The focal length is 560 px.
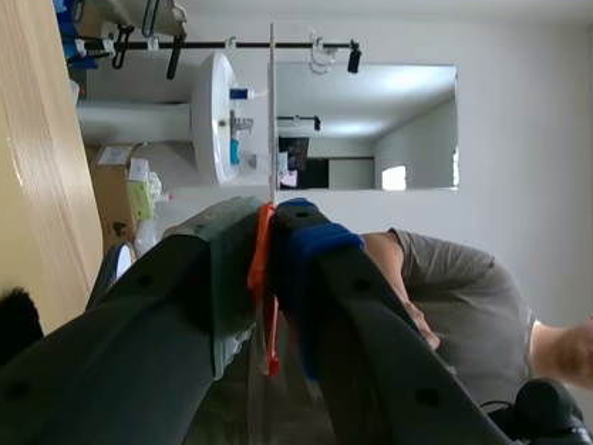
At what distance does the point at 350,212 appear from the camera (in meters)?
2.552

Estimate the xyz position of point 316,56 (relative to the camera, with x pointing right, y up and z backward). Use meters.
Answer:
(0.090, 0.741, -2.449)

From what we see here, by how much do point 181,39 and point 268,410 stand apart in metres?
1.702

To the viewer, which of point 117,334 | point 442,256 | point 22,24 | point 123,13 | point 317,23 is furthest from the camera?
point 317,23

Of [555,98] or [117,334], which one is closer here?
[117,334]

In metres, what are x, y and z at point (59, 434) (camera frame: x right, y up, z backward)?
(-0.026, -0.023, -0.062)

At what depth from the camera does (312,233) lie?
10.4 cm

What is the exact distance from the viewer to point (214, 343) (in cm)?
10.6

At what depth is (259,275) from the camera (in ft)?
0.380

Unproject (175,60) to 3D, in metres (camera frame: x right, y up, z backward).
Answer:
(-0.483, 0.651, -2.227)

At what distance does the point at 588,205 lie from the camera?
2535mm

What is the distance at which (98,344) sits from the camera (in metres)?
0.073

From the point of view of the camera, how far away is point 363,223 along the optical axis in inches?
100.56

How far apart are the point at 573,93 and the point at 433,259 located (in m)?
1.914

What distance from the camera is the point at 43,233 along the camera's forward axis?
487mm

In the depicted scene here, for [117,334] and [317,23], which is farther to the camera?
[317,23]

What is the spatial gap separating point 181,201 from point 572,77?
1871 mm

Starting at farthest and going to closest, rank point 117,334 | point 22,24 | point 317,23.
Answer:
1. point 317,23
2. point 22,24
3. point 117,334

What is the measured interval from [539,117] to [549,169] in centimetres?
24.9

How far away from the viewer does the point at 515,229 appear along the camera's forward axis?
2.546 meters

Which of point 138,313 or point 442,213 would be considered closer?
point 138,313

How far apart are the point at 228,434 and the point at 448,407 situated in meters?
1.100

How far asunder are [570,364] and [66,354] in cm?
115.3
